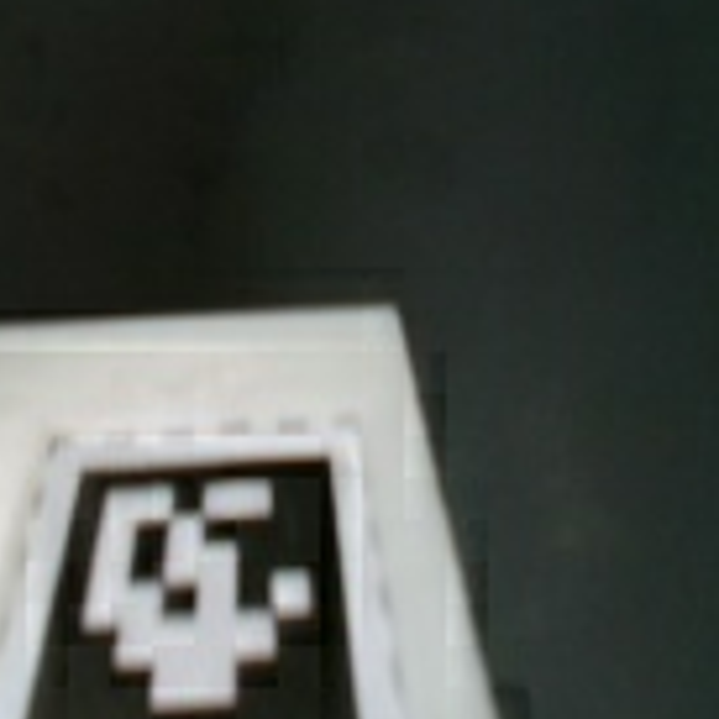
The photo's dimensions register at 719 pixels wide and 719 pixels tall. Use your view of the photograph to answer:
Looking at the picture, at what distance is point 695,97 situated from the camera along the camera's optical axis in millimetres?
132

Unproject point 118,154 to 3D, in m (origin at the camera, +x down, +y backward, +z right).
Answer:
(-0.018, -0.123, -0.037)

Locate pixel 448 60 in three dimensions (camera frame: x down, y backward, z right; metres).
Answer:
(-0.026, -0.126, 0.013)

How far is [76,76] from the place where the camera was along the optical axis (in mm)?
120

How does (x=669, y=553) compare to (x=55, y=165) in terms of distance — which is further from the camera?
(x=669, y=553)

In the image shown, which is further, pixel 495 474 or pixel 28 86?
pixel 495 474

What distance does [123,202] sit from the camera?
0.125 metres

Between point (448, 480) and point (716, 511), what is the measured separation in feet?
0.154

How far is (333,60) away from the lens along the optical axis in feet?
0.407

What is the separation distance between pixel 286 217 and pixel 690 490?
7.5cm

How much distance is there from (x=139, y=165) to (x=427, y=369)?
0.050 metres

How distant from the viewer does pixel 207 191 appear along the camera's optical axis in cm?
12.6

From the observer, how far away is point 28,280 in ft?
0.414

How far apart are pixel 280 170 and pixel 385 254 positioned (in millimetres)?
19

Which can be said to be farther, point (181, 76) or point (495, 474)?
point (495, 474)

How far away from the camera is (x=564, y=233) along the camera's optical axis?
135mm

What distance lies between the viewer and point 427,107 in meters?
0.128

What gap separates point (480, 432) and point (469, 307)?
1.3cm

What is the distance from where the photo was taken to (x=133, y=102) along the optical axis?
0.122 m

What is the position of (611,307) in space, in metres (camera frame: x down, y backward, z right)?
(-0.005, -0.139, 0.041)
